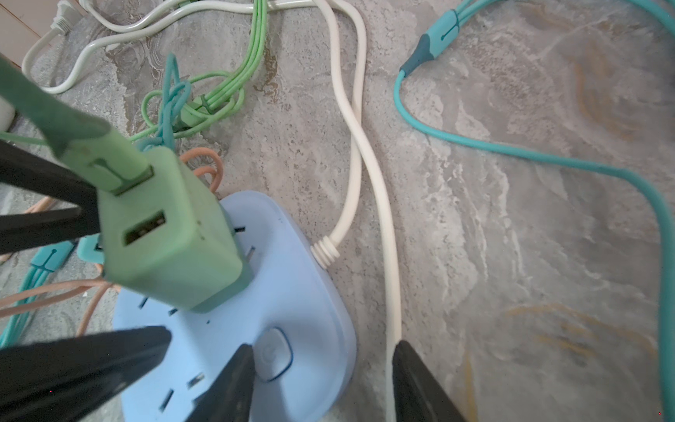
Question: How far from the camera would you say pixel (224, 411) is (centimetres)? No need to be exact. Reply in plain English.
Answer: That's 6 cm.

Question: What's the distance from my viewpoint to pixel (610, 361) (centimetres)? No need to be exact. Reply in plain English.
Answer: 10 cm or so.

Question: For this image, determine the depth of pixel (445, 280). Measure in centimetres. No need to be exact. Reply in plain English.
Answer: The depth is 12 cm.

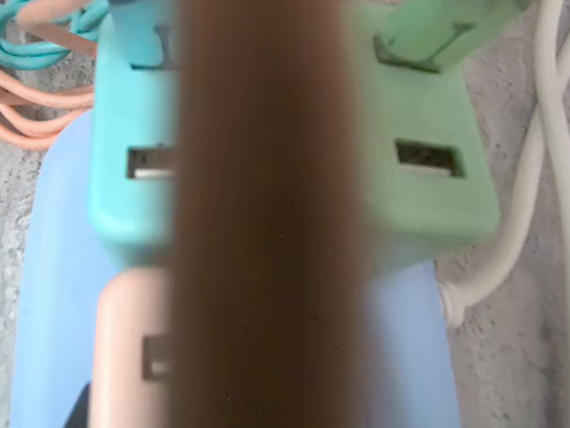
Question: How far from the camera would you say pixel (404, 32) is (centimetres)? No need to be exact. Reply in plain English.
Answer: That's 8 cm.

Question: What's the distance from my viewpoint to pixel (26, 46) (centimetres)? No need to be exact. Reply in plain English.
Answer: 15 cm or so.

Question: For this image, determine the depth of pixel (478, 360). Measure in centimetres. No need to be exact. Reply in plain English.
Answer: The depth is 17 cm.

